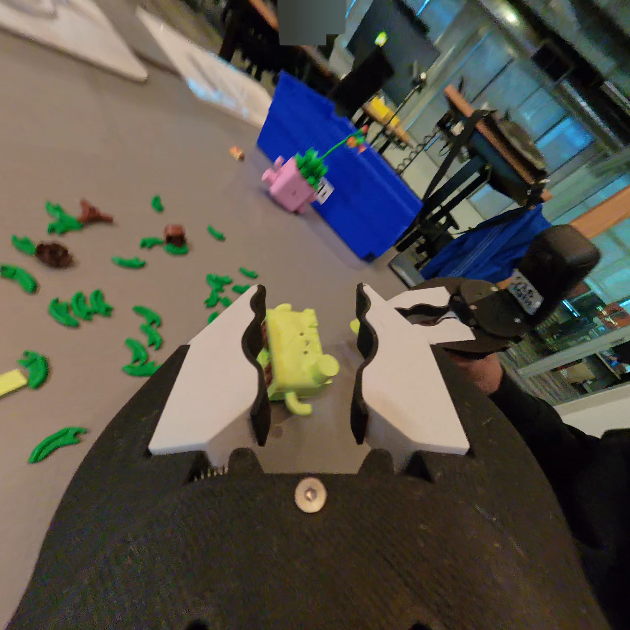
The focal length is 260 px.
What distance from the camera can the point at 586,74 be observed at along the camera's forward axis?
4010 mm

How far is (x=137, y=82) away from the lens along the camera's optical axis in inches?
12.75

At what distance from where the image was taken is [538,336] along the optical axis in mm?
4720

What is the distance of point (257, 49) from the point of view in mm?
2080

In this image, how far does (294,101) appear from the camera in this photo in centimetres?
38.4

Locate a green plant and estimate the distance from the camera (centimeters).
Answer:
[311,167], 34.1 centimeters

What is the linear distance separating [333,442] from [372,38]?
22.822 feet

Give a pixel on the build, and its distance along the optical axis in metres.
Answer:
(296, 351), 0.189 metres

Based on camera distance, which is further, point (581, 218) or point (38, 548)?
point (581, 218)

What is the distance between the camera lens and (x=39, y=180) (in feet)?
0.591

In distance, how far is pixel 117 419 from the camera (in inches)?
2.67

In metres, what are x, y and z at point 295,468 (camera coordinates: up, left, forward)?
(-0.105, 0.013, 0.181)

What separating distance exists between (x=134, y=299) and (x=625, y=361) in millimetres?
5685

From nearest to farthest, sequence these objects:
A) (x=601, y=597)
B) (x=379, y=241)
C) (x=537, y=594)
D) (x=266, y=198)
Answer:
(x=537, y=594)
(x=601, y=597)
(x=266, y=198)
(x=379, y=241)

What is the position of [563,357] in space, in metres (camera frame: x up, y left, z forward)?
(-0.524, -3.087, 3.287)

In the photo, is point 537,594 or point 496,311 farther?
point 496,311

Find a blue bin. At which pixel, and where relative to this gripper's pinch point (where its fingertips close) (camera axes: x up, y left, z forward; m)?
[341,177], offset (0.196, -0.040, 0.251)

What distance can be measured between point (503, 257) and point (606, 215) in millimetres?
882

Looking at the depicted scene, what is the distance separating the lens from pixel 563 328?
4600 millimetres

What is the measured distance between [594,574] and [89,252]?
15.56 inches
